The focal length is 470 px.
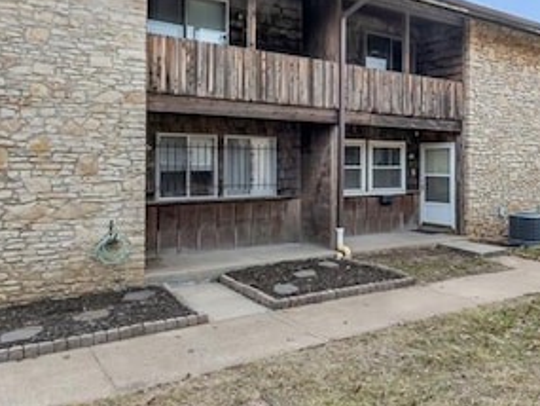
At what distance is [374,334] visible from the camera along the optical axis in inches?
226

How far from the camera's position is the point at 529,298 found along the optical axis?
722cm

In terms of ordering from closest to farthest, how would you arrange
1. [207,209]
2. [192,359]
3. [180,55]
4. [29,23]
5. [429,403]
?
[429,403]
[192,359]
[29,23]
[180,55]
[207,209]

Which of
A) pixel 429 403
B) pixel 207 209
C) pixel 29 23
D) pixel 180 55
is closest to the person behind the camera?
pixel 429 403

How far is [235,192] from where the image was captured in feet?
33.4

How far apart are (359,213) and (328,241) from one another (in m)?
2.26

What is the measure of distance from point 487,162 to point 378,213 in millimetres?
3139

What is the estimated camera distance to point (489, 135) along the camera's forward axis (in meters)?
12.2

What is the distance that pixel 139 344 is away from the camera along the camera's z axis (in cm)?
551

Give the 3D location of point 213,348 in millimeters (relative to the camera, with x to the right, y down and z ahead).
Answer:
(-629, 1549, 5387)

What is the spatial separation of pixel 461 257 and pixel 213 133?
5724 mm

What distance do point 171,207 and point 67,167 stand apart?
2862 mm

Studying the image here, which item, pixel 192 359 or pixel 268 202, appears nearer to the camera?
pixel 192 359

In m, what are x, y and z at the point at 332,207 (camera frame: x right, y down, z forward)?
(1.28, 0.04, 9.83)

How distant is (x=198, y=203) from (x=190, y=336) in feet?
14.0

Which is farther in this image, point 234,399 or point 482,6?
point 482,6

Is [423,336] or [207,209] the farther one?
[207,209]

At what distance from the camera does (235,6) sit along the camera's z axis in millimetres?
9369

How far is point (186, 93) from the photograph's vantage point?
7808mm

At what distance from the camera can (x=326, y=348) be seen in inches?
210

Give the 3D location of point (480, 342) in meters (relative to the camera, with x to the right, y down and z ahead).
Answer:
(2.35, 1.52, 5.53)

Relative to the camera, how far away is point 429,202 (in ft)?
42.3

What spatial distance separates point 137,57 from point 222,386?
4982 mm
